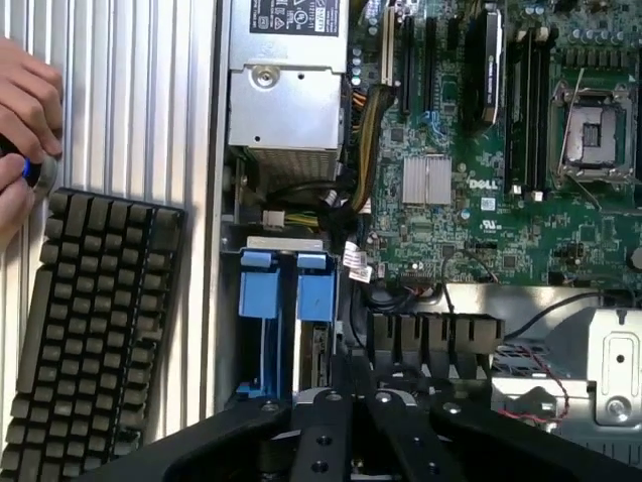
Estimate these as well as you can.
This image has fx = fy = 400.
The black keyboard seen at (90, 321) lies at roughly 361 mm from the camera.
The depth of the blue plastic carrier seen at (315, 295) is 233 mm.
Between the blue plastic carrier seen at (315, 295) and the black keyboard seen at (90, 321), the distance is 250 mm.
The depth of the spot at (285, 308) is 276 mm.
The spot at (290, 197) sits 349 mm from the camera.
